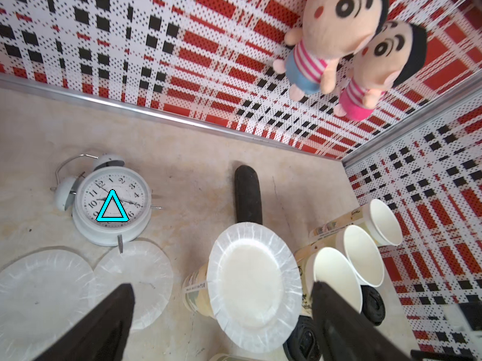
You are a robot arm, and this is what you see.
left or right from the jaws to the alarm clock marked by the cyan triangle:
left
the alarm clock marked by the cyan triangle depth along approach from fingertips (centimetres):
20.0
